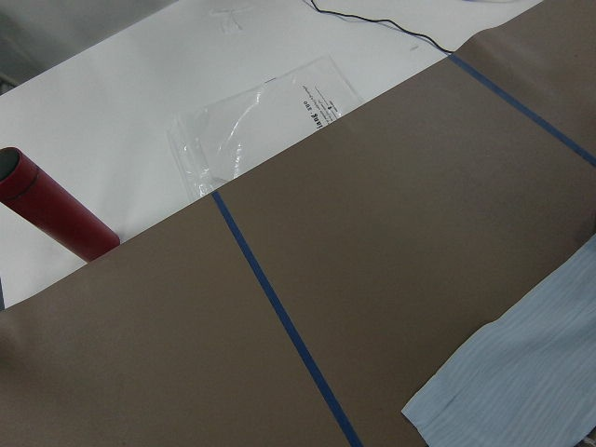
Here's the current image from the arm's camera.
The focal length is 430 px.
In this photo, does pixel (289, 355) lie less than 40 in from the point the shot was taken from?
=> Yep.
In this photo, does pixel (56, 161) lie less than 20 in from the point the shot was taken from?
=> Nope.
In this photo, does pixel (551, 426) lie less than 26 in from the point the shot was taken from?
=> Yep.
In this photo, does pixel (321, 59) lie less than 10 in from the point the shot was taken from?
=> Nope.
